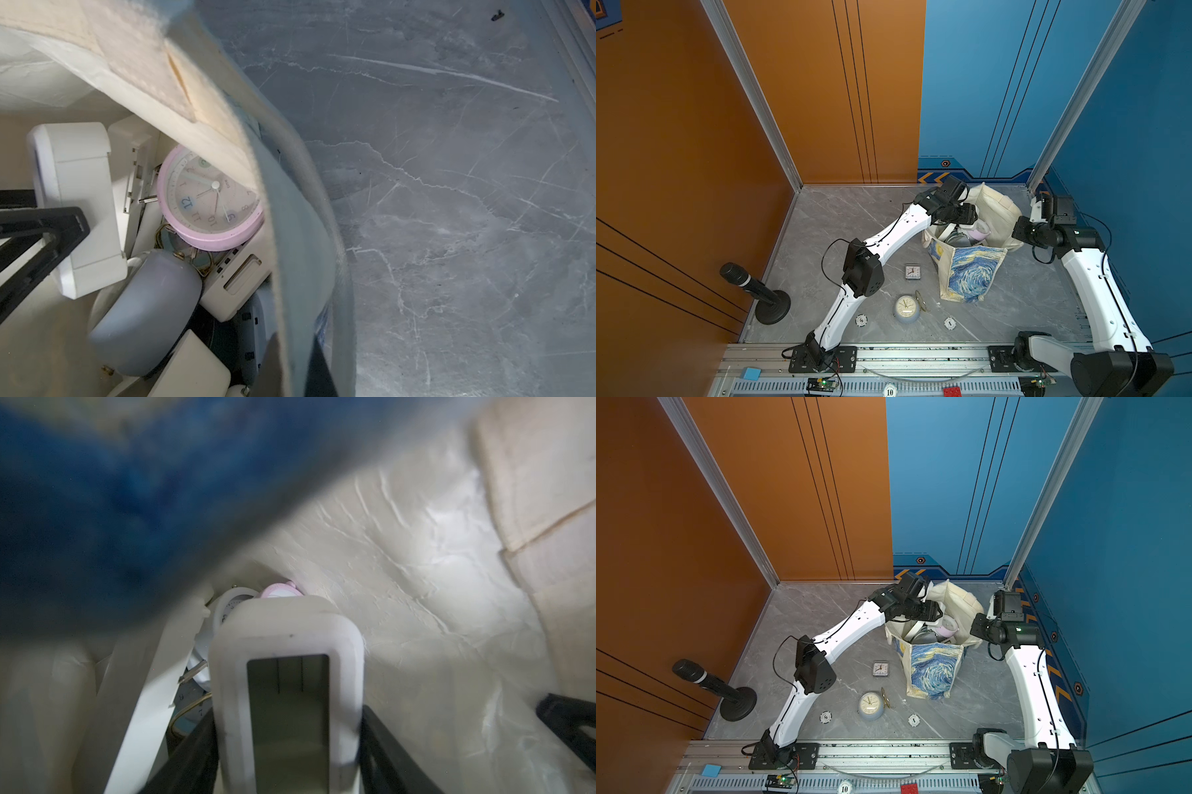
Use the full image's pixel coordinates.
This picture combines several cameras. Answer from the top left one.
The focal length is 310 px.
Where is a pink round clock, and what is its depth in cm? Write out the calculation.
Position in the image: (212, 195)
Endpoints: (158, 177), (252, 236)
Size in the image = √((252 - 158)² + (236 - 177)²) = 111 px
Actual size ≈ 8.6 cm
Distance from the camera = focal length × actual size / size in the image = 310 × 8.6 / 111 = 24.0 cm
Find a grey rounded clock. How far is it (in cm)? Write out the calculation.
Position in the image: (147, 309)
Endpoints: (117, 296), (180, 335)
Size in the image = √((180 - 117)² + (335 - 296)²) = 74 px
Actual size ≈ 5.3 cm
Distance from the camera = focal length × actual size / size in the image = 310 × 5.3 / 74 = 22.2 cm
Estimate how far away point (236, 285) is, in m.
0.27
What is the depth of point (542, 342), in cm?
26.7
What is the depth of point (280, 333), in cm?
7.1
